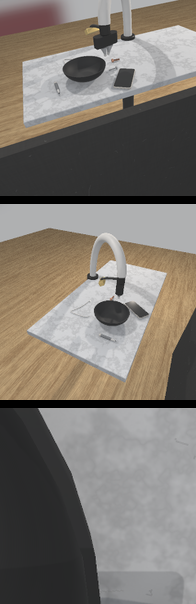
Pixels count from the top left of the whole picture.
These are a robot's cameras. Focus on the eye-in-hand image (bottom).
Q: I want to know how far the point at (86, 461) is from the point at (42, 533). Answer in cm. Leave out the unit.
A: 2.9
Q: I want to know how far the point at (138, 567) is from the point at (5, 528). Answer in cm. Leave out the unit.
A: 5.0
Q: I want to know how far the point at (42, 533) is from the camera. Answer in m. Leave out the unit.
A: 0.153
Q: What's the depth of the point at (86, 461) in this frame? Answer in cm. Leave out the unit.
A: 16.5
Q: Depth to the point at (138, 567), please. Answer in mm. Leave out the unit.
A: 180
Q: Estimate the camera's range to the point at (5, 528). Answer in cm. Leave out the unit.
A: 16.8
